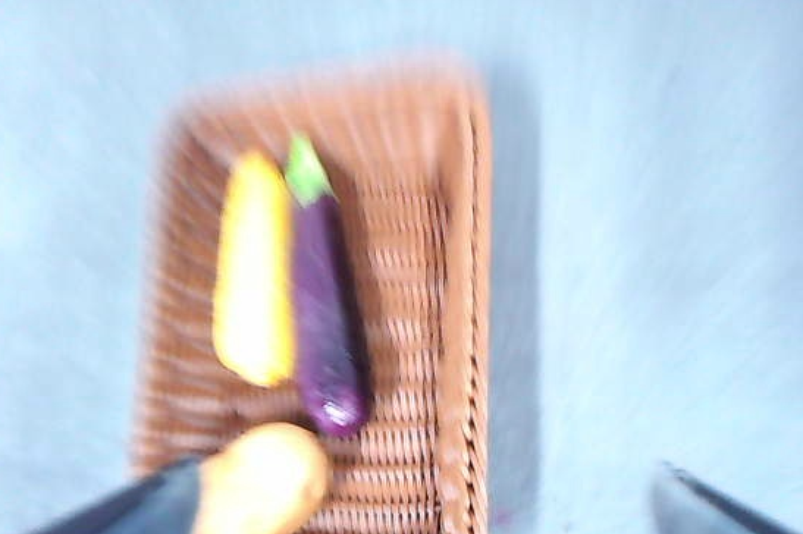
Left or right: where is the yellow vegetable at (253, 311) relative to the jaws? Reply in plain English. -> To line up with the yellow vegetable at (253, 311), the gripper must shift left.
With 0.43 meters more along my pointing direction, would I still be short of the basket at (422, 298)? Yes or no? -> no
How far does the TCP still need to travel forward to reach the level of the dark purple eggplant at (331, 348)? Answer in m. Reply in plain English. -> Looking down the gripper's axis, the fingertips are behind the dark purple eggplant at (331, 348) by 0.218 meters.
Is the dark purple eggplant at (331, 348) on the left or right of the gripper as seen in the photo? Reply in plain English. -> Relative to the end effector, the dark purple eggplant at (331, 348) falls on the left.
